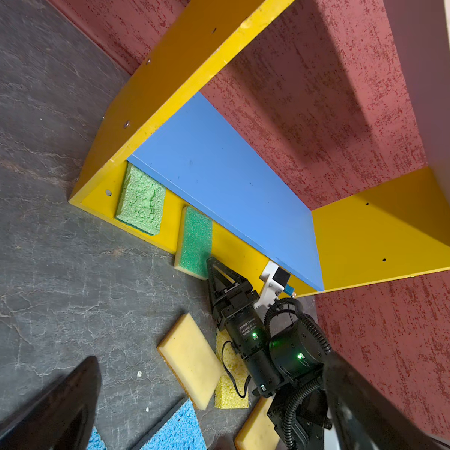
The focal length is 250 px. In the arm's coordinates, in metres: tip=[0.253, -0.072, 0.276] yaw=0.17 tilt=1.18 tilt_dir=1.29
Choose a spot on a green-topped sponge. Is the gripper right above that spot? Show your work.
Green-topped sponge: pixel (194, 243)
Going straight down, the gripper lands at: (13, 377)
Error right in the picture ~ 0.207 m
Error up in the picture ~ 0.197 m
Picture right, in the arm's axes = (cos(yaw), sin(yaw)) = (cos(0.17), sin(0.17)) = (0.986, 0.169)
Picture up, in the arm's axes = (-sin(yaw), cos(yaw)) = (-0.169, 0.986)
Move = error right * picture right + error up * picture up = 0.207 * (0.986, 0.169) + 0.197 * (-0.169, 0.986) = (0.171, 0.229) m
New position = tip + move = (0.253, -0.072) + (0.171, 0.229) = (0.424, 0.157) m
Length of the move = sqrt(0.171**2 + 0.229**2) = 0.286 m
Lined up (within 0.02 m)? 0.286 >= 0.02, so no
